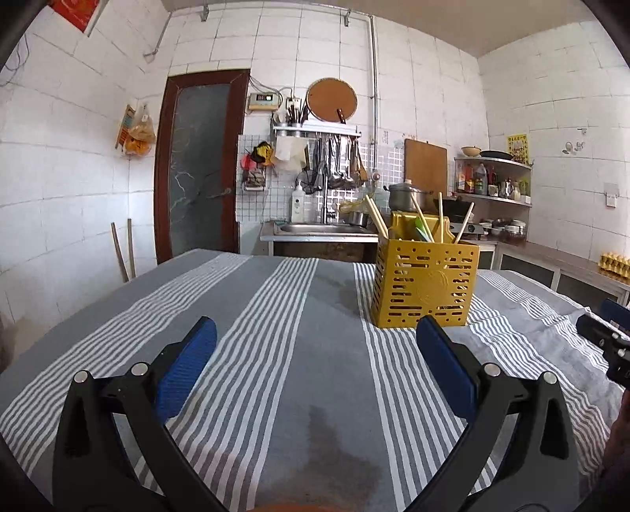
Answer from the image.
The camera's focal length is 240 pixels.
For this image, determine the depth of the spot at (438, 294).
Options: 0.32 metres | 0.15 metres
Answer: 0.32 metres
Along the viewing direction, how far away is the sink counter at (328, 237)?
Options: 0.55 metres | 0.27 metres | 1.11 metres | 0.14 metres
Answer: 1.11 metres
is the dark door at (197, 169) more distant from the lens than the yellow slotted utensil holder at (425, 286)
Options: Yes | No
Answer: Yes
Estimate how far from the lens the grey striped tablecloth at (276, 355) is.
Options: 0.16 metres | 0.42 metres | 0.26 metres
Answer: 0.26 metres
The spot at (330, 47) and the spot at (444, 262): which of them is farther from the lens?
Options: the spot at (330, 47) | the spot at (444, 262)
Answer: the spot at (330, 47)
How far back from the lens is the spot at (279, 82)?
Options: 1.41 metres | 0.68 metres
Answer: 1.41 metres
